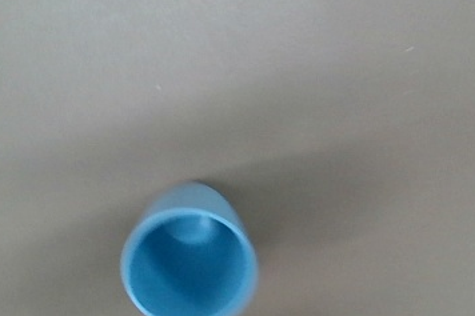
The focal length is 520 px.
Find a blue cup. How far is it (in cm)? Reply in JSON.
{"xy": [188, 256], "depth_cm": 40.1}
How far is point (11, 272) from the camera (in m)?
0.410
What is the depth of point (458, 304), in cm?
45.3
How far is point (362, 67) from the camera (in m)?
0.403
